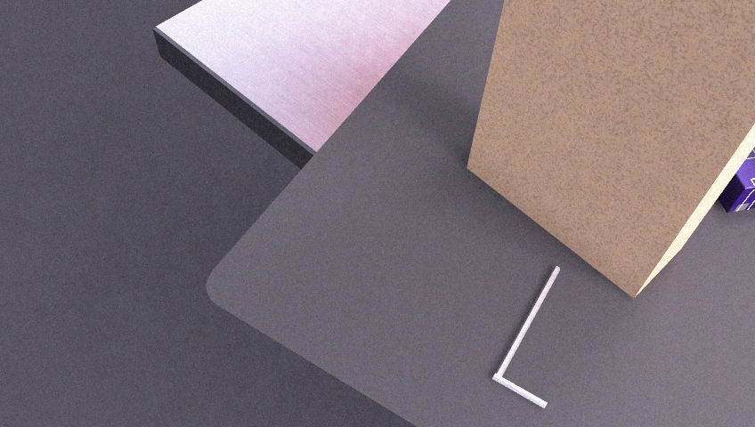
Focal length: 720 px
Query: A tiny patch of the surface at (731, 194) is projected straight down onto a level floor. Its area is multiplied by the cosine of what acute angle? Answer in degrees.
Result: 90 deg
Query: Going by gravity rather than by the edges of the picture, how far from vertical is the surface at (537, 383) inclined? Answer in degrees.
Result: 90 deg
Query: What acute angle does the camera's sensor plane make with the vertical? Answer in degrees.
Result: 55 deg
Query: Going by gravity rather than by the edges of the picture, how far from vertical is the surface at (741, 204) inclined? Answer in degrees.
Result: 0 deg
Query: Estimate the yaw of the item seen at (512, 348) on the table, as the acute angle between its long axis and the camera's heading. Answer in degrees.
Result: 28 deg
